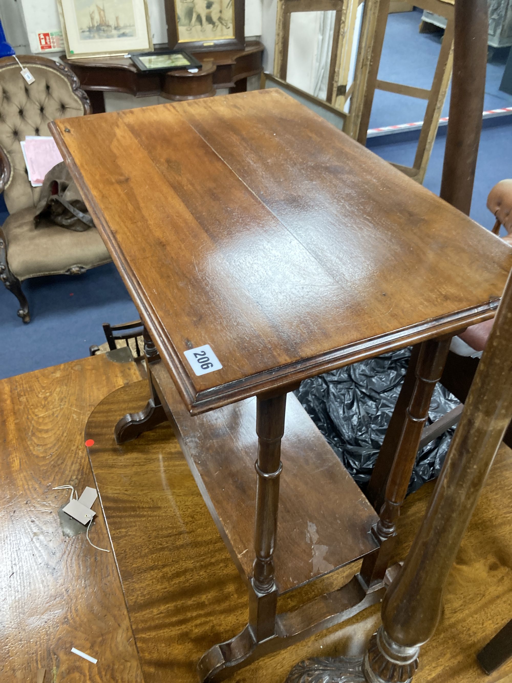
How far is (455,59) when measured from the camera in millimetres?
877

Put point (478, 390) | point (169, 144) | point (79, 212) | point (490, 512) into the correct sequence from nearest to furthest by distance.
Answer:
point (478, 390) → point (169, 144) → point (490, 512) → point (79, 212)

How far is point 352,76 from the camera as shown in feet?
12.3

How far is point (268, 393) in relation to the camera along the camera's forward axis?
0.61 m

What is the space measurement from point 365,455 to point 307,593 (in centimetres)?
46

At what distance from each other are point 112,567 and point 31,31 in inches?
107

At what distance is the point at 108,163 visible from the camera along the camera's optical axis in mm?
938

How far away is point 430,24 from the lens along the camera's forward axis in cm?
617

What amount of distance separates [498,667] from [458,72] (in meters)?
1.16

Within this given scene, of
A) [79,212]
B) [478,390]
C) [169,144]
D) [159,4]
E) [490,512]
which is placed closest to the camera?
[478,390]

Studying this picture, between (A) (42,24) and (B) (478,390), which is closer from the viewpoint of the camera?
(B) (478,390)

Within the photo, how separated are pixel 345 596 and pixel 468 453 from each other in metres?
0.71

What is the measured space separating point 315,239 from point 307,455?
25.1 inches

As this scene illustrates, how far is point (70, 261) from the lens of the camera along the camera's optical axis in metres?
2.52

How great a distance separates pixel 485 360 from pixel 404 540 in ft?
3.03

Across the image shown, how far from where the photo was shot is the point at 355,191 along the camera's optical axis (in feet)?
2.84

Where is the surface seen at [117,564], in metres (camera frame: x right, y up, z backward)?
(-0.34, -0.55, -1.32)

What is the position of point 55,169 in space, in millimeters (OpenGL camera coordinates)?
(-975, 837, -2588)

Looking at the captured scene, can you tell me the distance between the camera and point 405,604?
0.80 m

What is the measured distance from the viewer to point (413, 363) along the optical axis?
105cm

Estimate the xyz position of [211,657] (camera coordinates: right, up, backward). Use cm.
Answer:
(-9, -64, -108)

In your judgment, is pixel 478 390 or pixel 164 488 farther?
pixel 164 488

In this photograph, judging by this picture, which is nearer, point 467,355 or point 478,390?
point 478,390
